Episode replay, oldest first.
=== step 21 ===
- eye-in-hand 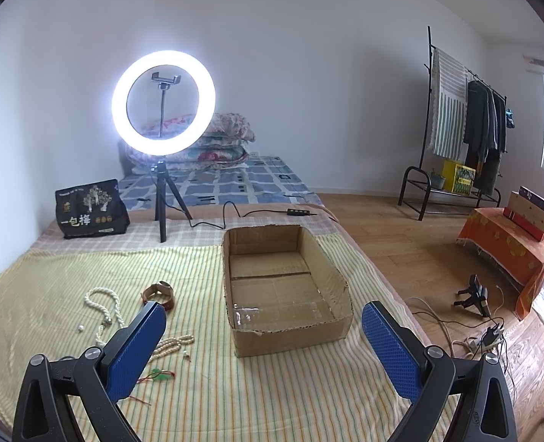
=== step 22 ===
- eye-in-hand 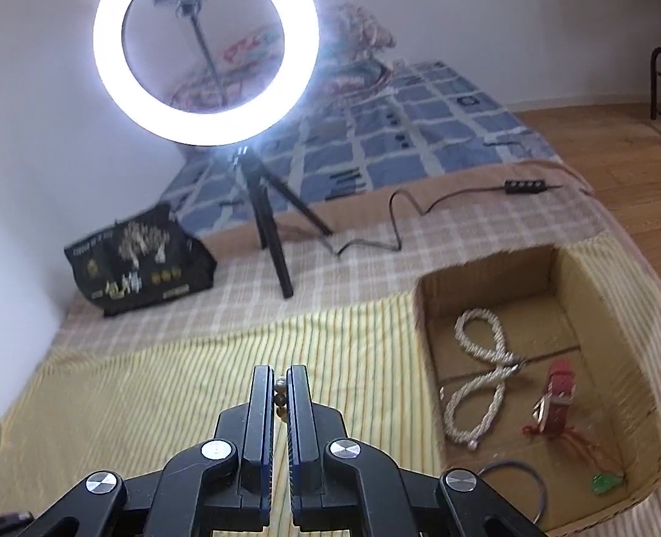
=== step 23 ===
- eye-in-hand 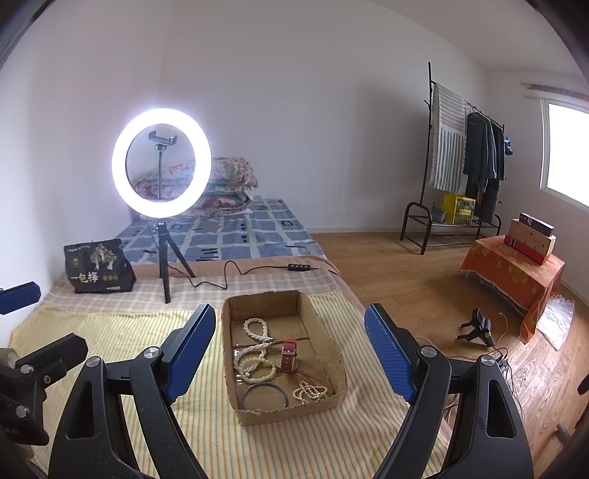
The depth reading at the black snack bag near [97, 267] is 0.472 meters.
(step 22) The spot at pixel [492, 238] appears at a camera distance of 0.462 meters.
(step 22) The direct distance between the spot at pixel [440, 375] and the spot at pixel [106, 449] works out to 0.395 meters.
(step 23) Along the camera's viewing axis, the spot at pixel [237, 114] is 1.454 meters out.
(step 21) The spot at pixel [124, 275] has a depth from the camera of 0.399 meters.
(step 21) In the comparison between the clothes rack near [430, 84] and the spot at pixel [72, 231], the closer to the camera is the spot at pixel [72, 231].
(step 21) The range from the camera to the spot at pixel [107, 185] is 0.515 meters.
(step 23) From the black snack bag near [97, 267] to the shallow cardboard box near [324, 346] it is 0.627 meters.
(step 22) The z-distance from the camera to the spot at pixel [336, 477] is 0.074 meters.
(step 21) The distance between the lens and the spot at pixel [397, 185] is 2.029 meters.
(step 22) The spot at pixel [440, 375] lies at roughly 0.333 meters from the camera.
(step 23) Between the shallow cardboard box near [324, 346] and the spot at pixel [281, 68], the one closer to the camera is the shallow cardboard box near [324, 346].
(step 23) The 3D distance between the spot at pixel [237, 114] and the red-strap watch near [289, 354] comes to 1.646 meters.
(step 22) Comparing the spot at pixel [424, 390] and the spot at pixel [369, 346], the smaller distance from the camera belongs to the spot at pixel [424, 390].
